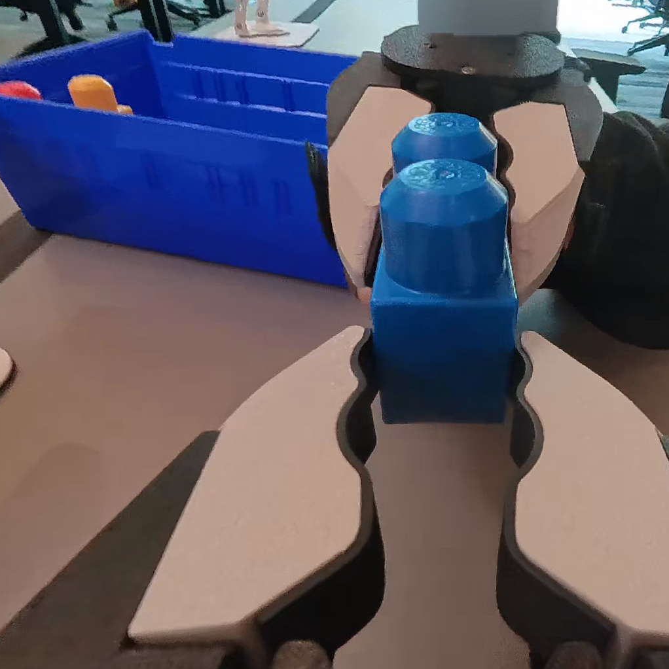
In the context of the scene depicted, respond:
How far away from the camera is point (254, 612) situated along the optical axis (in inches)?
2.53

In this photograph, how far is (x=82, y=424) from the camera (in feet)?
0.993

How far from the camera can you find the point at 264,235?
381mm

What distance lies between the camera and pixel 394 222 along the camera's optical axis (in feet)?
0.348

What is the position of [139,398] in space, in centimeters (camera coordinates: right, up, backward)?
(-10.1, -3.7, -31.4)

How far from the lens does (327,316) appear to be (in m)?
0.362

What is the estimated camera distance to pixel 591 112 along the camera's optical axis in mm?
181

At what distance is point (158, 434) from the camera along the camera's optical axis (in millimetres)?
291

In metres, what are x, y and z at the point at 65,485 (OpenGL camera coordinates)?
(-0.120, -0.072, -0.272)

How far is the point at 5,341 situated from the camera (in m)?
0.364

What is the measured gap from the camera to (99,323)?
0.373 metres
